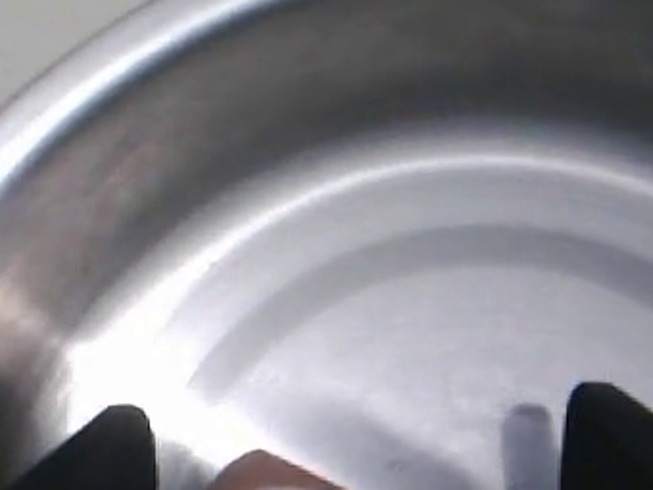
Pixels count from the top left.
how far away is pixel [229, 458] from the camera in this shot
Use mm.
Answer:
It's 149 mm away.
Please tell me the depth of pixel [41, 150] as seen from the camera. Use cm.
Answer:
I'd say 12.6 cm.
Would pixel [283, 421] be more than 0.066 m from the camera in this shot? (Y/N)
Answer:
Y.
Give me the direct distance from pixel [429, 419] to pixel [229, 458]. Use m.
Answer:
Straight line: 0.032 m.
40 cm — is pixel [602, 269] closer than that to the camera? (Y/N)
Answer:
Y.
